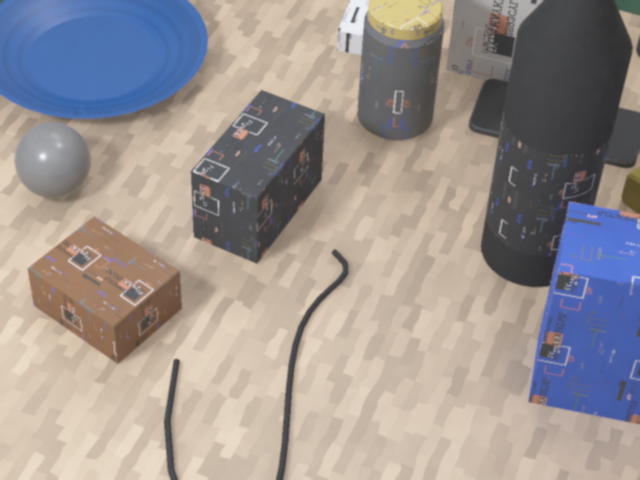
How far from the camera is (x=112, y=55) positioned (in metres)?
1.405

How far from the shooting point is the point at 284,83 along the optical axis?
4.564 feet

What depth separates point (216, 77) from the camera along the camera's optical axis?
1394 mm

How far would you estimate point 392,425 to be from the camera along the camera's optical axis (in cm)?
111.6

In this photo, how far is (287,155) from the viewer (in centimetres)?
120.2

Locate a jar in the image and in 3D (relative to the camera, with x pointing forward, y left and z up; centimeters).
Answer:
(400,67), at (126.8, -7.2, 15.3)

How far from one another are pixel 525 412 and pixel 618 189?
0.911 ft

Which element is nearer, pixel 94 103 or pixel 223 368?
pixel 223 368

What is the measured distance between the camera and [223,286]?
3.964ft

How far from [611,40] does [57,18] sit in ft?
2.041

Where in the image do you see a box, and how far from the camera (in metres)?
(105,289), 1.137 metres

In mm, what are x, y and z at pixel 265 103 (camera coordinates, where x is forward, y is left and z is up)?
(1247, 48, 119)

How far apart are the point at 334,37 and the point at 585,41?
443 mm

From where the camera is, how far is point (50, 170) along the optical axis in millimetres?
1226

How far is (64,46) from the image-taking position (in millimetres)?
1411

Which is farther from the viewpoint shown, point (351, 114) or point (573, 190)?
point (351, 114)

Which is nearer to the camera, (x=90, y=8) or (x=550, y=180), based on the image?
(x=550, y=180)

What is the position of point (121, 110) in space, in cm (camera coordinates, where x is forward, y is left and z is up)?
(132.5, 18.4, 12.0)

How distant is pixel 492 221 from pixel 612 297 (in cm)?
19.4
